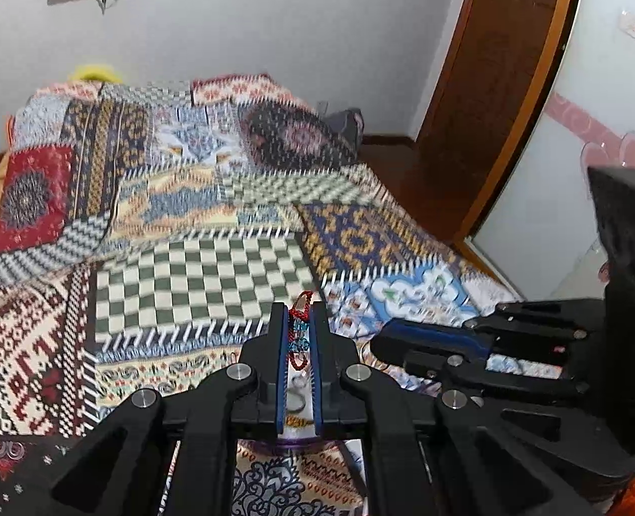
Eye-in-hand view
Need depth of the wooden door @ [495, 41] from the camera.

131 cm

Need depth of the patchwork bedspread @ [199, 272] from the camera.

26 cm

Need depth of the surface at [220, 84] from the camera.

67 cm

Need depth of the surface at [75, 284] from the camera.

22 cm

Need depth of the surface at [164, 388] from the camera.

19 cm

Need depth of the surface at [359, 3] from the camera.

122 cm

